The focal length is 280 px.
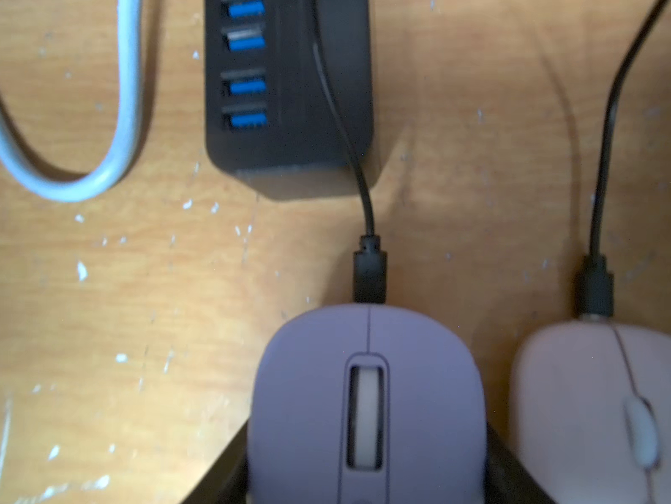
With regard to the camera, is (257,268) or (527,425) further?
(257,268)

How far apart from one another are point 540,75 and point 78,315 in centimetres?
20.0

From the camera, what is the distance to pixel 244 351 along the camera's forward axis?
112 millimetres

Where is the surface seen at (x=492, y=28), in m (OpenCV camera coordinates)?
(0.056, -0.074, 0.097)

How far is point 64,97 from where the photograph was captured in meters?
0.13

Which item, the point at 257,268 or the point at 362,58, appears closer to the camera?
the point at 362,58

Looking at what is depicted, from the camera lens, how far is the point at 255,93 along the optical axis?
8.1 cm

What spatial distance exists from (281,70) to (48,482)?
0.18 m

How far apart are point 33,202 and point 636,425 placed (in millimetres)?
229

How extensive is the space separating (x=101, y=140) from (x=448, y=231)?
14.8 cm

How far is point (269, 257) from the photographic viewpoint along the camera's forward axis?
11.1 centimetres

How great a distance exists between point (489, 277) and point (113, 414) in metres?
0.16

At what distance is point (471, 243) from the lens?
3.79 inches

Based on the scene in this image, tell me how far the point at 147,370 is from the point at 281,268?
0.223 ft

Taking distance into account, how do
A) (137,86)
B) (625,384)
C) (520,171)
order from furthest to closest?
1. (137,86)
2. (520,171)
3. (625,384)

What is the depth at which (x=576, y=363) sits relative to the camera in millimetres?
76

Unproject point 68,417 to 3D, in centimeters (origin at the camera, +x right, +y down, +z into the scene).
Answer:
(-11.1, 6.4, 12.6)

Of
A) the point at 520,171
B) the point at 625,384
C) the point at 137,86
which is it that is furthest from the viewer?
the point at 137,86

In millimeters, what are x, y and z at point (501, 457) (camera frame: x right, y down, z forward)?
(37, 42, 60)

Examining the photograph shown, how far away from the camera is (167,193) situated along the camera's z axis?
12.0cm

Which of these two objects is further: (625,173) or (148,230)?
(148,230)

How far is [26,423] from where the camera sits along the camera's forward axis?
0.427 ft

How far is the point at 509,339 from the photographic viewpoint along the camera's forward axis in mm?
93
